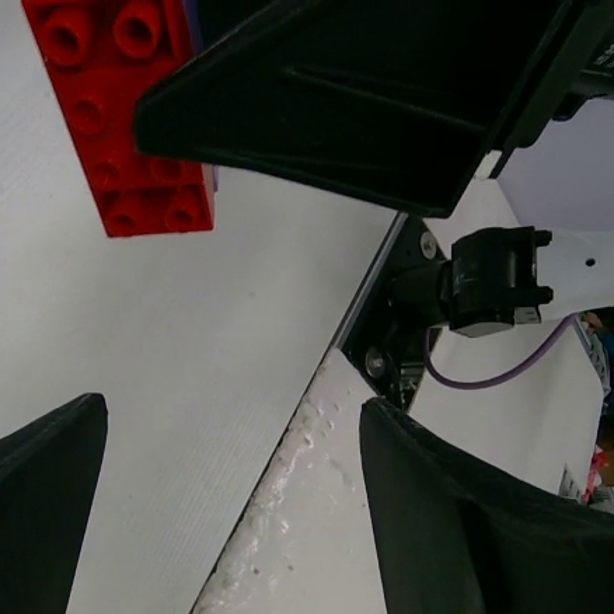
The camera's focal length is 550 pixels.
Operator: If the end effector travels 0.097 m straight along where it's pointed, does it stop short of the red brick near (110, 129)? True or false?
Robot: False
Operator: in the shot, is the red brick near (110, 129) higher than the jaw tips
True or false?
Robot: True
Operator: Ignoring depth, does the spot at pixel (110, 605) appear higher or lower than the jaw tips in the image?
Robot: Lower
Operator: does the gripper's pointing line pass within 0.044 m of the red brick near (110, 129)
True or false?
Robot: False
